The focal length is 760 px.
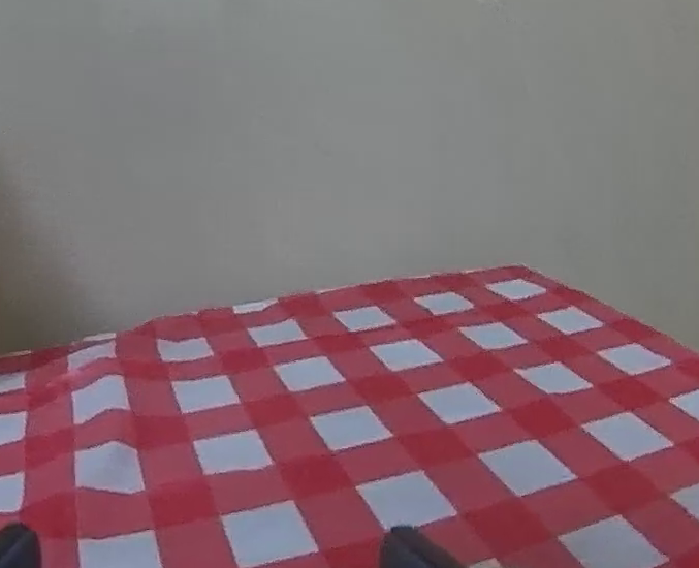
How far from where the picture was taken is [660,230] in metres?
0.668

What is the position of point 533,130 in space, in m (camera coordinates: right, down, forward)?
(0.148, -0.122, 0.593)

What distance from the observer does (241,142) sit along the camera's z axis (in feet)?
1.687

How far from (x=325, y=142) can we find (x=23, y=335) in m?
0.250

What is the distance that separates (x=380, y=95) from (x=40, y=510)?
14.67 inches

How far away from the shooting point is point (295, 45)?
51.1cm

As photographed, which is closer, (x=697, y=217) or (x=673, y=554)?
(x=673, y=554)

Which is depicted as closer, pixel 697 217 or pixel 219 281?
pixel 219 281

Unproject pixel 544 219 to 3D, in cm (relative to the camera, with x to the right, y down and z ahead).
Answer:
(16.1, -5.4, 61.7)

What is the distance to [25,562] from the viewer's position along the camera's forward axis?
0.111m

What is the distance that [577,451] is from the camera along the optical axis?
0.321 m

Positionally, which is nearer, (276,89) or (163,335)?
(163,335)

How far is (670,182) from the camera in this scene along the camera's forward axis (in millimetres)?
659

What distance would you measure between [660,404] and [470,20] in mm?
326

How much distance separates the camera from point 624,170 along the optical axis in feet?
2.086

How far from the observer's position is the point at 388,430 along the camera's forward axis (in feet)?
1.139

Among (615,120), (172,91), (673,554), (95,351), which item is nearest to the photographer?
(673,554)

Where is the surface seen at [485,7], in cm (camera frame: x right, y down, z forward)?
(10.8, -20.9, 55.3)

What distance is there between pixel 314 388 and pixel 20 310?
230 mm

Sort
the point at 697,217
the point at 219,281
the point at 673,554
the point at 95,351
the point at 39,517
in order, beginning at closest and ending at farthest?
1. the point at 673,554
2. the point at 39,517
3. the point at 95,351
4. the point at 219,281
5. the point at 697,217

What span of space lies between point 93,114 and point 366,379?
0.249 metres

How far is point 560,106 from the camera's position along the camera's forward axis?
1.958 ft

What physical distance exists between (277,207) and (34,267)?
6.77 inches
